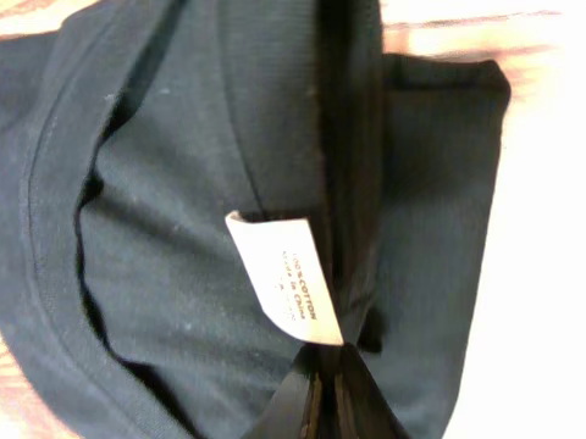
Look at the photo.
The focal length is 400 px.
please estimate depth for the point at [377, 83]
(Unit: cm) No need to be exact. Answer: 12 centimetres
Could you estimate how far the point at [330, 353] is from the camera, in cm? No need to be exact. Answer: 8 centimetres
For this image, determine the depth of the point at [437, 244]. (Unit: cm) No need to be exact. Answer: 14 centimetres
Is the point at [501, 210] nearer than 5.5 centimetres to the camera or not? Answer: nope
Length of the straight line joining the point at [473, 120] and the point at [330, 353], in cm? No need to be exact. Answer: 8 centimetres
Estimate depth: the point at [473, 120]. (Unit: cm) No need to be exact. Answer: 12 centimetres
